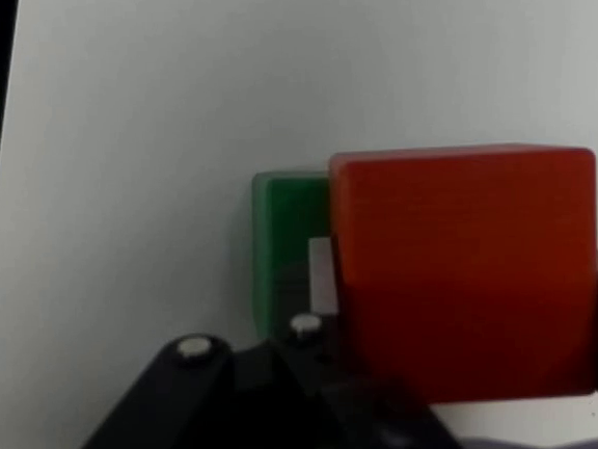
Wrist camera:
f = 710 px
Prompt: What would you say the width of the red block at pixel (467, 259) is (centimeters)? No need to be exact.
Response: 5

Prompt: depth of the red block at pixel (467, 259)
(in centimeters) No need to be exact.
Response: 14

